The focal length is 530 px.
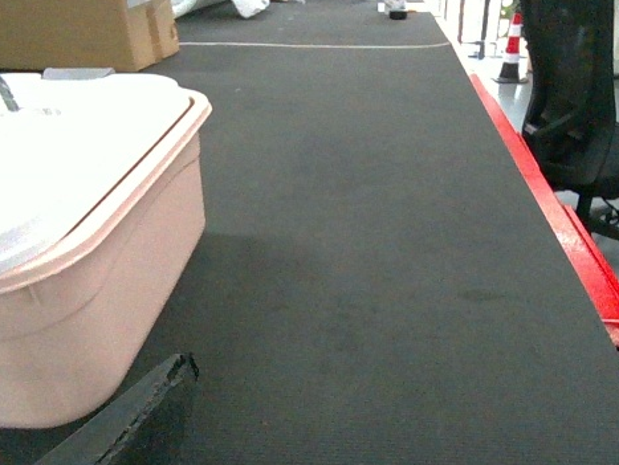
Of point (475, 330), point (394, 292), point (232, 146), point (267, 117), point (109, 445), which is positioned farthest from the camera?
point (267, 117)

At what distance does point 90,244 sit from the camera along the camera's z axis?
30.1cm

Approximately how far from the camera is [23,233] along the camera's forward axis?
0.917 ft

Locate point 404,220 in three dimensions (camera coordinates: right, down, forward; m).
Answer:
(0.110, -0.013, 0.606)

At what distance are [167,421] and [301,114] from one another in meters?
0.91

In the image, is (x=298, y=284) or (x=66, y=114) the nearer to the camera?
(x=66, y=114)

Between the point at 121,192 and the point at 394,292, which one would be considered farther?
the point at 394,292

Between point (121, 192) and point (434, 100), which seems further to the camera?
point (434, 100)

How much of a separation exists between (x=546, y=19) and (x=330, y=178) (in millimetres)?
1211

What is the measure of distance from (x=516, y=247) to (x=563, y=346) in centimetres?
15.7

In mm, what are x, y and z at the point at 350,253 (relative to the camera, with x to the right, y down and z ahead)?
(43, 22, 547)

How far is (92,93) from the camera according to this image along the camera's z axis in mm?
481

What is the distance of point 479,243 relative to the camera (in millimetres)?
555

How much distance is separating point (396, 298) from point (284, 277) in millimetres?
110

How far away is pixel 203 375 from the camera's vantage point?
1.323 feet

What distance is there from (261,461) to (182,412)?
26.6cm

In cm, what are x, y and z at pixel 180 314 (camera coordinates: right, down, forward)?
(-11.0, 7.1, 46.8)

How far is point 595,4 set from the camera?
133.3cm

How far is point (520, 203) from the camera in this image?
24.93 inches

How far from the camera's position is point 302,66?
128.7cm

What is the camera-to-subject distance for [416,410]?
36.3 cm

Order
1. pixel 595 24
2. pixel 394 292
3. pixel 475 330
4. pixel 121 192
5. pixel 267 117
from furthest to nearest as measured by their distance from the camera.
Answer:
pixel 595 24 > pixel 267 117 > pixel 394 292 > pixel 475 330 > pixel 121 192

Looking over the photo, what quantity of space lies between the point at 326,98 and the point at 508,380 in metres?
0.78
